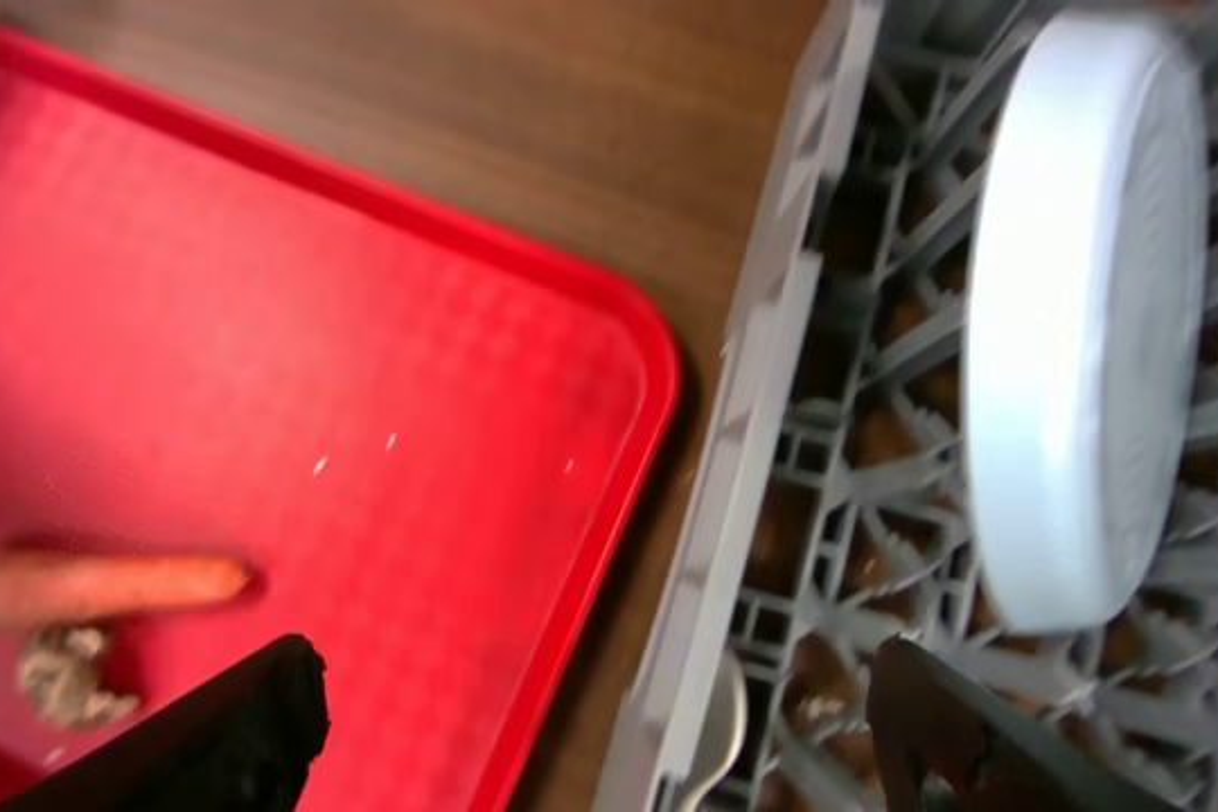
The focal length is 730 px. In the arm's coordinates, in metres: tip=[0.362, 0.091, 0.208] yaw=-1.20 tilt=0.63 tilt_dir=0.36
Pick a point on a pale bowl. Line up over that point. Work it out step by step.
Pale bowl: at (1074, 316)
Going straight down, the gripper lands at: (592, 591)
Gap right in the picture ~ 0.104 m
Gap up in the picture ~ 0.066 m
Picture right, in the arm's axes = (cos(yaw), sin(yaw)) = (cos(-1.20), sin(-1.20)) = (0.362, -0.932)
Picture up, in the arm's axes = (-sin(yaw), cos(yaw)) = (0.932, 0.362)
Move = gap right * picture right + gap up * picture up = 0.104 * (0.362, -0.932) + 0.066 * (0.932, 0.362) = (0.099, -0.073) m
Goal = tip + move = (0.362, 0.091) + (0.099, -0.073) = (0.461, 0.018) m
Length of the move = sqrt(0.099**2 + (-0.073)**2) = 0.123 m
Lined up before moving (within 0.02 m)? 0.123 >= 0.02, so no
